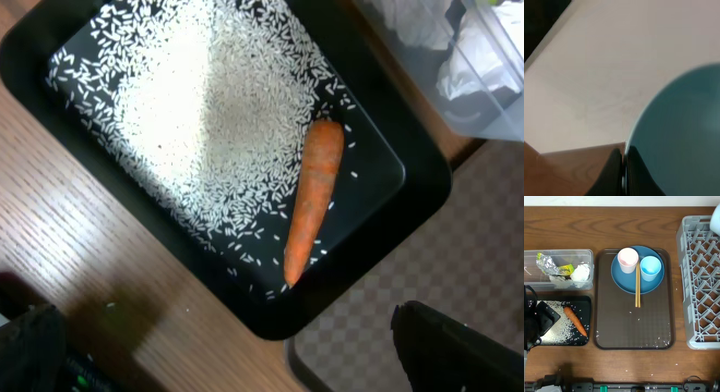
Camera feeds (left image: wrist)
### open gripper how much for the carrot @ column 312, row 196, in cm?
2.5 centimetres

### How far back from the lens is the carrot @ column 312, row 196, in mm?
259 millimetres

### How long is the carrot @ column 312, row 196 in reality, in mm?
124 millimetres

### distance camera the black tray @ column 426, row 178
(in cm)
27.3 centimetres

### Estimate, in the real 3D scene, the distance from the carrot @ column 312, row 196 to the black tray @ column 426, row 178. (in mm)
94 millimetres

